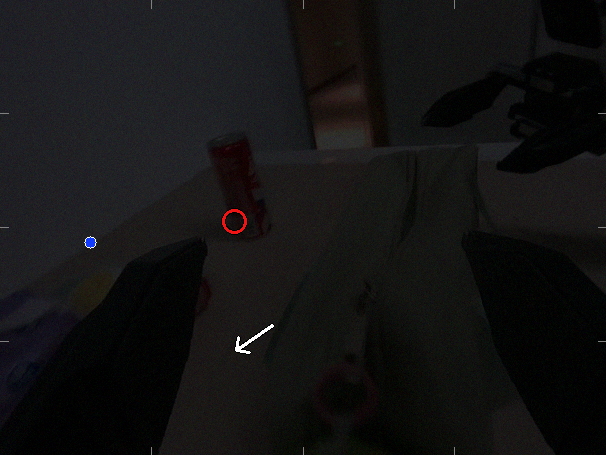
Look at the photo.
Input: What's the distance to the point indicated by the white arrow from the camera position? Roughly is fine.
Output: 35 centimetres
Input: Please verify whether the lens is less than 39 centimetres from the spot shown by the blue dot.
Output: no
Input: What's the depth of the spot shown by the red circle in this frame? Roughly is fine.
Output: 52 centimetres
